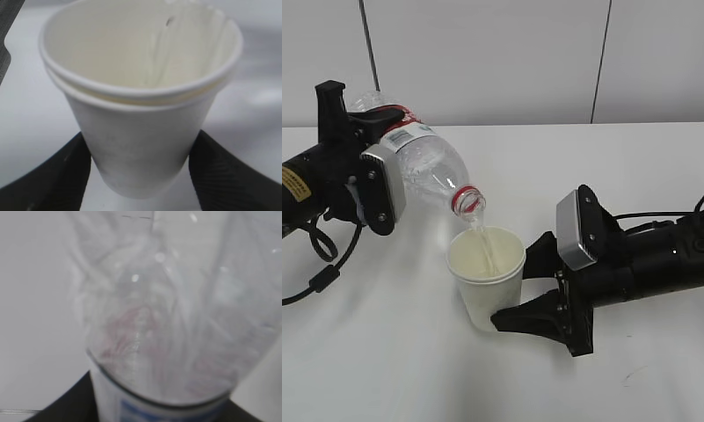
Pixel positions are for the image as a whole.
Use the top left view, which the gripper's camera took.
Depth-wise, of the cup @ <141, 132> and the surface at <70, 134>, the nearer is the cup @ <141, 132>.
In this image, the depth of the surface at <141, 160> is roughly 9.6 cm.
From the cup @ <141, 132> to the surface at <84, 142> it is 4.0 cm.
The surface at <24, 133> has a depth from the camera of 21.1 cm.
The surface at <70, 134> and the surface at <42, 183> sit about 14.2 cm from each other.
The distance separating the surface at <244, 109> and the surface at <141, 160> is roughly 16.3 cm.
